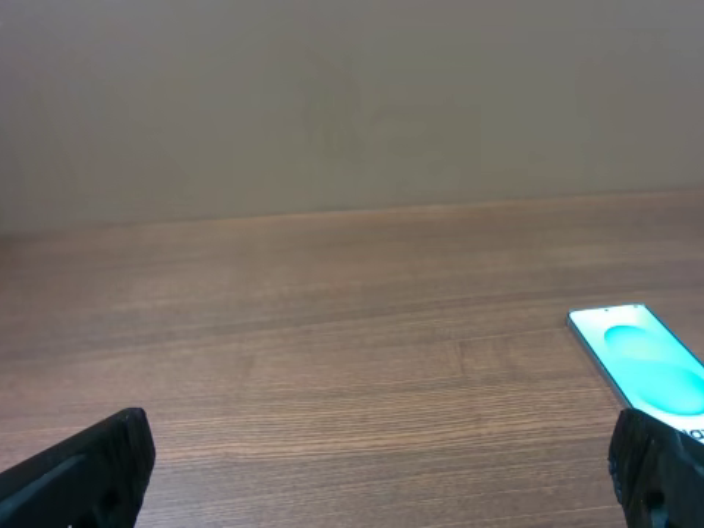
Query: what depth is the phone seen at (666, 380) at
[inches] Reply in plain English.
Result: About 12.1 inches.
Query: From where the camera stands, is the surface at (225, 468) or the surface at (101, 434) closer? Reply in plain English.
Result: the surface at (101, 434)
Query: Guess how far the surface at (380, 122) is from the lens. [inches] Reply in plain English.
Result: I'd estimate 22.4 inches.
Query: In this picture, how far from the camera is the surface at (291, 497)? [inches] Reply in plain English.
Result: Close to 10.7 inches.
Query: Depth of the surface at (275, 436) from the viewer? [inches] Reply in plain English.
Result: Somewhere near 12.3 inches.
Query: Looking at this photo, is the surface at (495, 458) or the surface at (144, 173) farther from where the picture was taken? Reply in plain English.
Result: I'd go with the surface at (144, 173).
